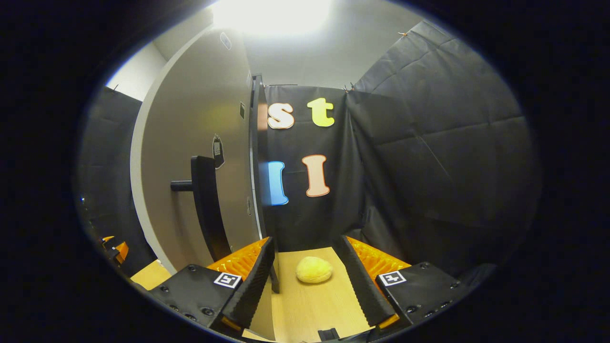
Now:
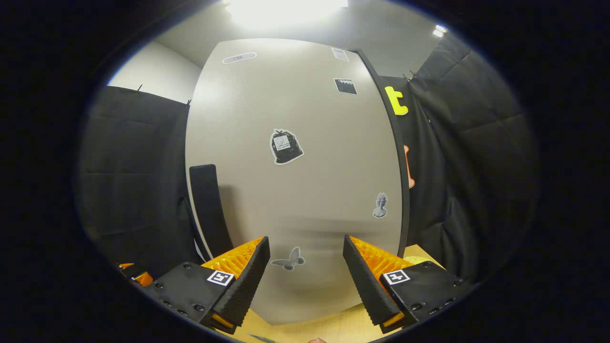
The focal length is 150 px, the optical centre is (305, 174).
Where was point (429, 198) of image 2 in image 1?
[346, 204]
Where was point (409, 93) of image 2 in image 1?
[342, 105]
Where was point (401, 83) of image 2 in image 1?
[339, 95]
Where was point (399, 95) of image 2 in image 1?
[330, 107]
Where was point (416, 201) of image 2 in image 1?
[334, 206]
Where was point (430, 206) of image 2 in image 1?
[347, 212]
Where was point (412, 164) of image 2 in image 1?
[329, 173]
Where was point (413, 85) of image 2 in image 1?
[349, 97]
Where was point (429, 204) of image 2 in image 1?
[346, 210]
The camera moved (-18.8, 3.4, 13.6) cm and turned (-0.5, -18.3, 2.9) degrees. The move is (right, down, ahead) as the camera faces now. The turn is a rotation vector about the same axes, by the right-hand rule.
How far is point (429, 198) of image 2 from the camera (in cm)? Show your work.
Same point in image 1: (346, 204)
Lens distortion: too large to triangulate
Depth ≈ 67.8 cm
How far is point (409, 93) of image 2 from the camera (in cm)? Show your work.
Same point in image 1: (342, 105)
Lens distortion: too large to triangulate
Depth ≈ 73.6 cm
